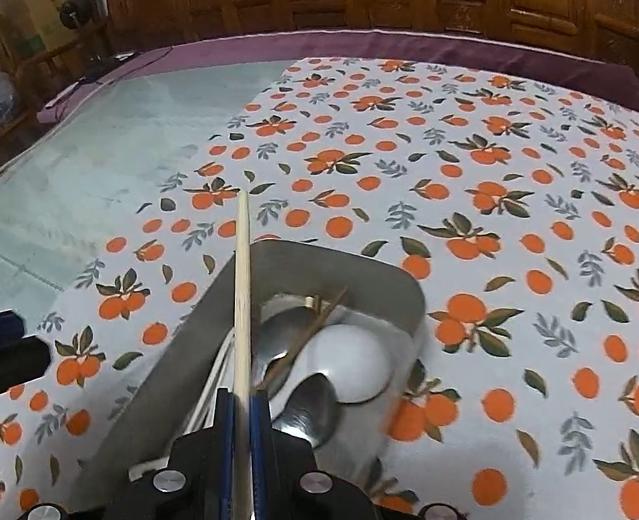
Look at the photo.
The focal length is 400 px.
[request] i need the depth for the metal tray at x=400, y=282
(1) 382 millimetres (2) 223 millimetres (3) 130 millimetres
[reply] (2) 223 millimetres
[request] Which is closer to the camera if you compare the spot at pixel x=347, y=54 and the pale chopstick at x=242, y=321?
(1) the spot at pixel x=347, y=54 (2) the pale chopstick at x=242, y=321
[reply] (2) the pale chopstick at x=242, y=321
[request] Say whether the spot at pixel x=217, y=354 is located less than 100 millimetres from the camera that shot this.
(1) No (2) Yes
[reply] (1) No
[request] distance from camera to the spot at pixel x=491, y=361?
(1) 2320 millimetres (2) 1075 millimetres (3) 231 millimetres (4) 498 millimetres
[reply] (3) 231 millimetres
